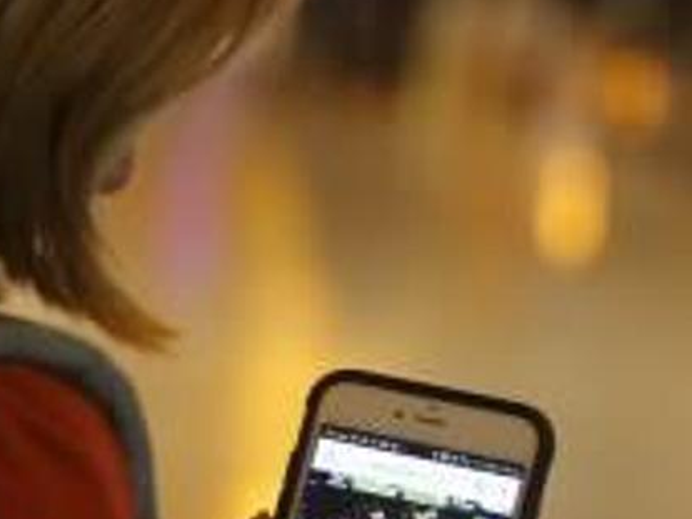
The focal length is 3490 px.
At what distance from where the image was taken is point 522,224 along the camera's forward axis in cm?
835

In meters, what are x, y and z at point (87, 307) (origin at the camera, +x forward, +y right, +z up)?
(1.20, -0.09, -0.02)

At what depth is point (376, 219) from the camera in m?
8.19

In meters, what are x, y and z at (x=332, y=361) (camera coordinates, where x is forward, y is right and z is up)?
(5.38, -0.02, -0.16)

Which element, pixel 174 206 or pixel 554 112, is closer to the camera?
pixel 174 206

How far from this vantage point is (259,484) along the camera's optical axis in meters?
3.54

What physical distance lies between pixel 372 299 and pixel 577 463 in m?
1.64

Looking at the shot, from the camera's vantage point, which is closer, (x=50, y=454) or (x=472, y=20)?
(x=50, y=454)

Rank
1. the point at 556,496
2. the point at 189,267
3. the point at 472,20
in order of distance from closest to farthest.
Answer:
the point at 556,496 < the point at 189,267 < the point at 472,20

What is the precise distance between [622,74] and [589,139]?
3.56 m

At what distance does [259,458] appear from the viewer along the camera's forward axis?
3.98 meters

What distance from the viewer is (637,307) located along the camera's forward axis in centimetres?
678

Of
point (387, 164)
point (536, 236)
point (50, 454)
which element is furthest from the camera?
point (387, 164)

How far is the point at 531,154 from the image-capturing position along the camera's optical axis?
10820mm

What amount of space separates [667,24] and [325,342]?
1015 centimetres

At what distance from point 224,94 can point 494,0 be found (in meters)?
4.11

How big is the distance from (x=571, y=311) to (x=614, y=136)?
5592 millimetres

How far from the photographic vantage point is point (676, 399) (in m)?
5.48

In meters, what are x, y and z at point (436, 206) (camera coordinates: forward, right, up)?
(8.64, 0.22, 0.13)

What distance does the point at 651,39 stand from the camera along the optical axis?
15.7 metres

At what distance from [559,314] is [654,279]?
954 mm

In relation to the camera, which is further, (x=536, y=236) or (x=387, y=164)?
(x=387, y=164)

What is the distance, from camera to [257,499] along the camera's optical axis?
333 cm
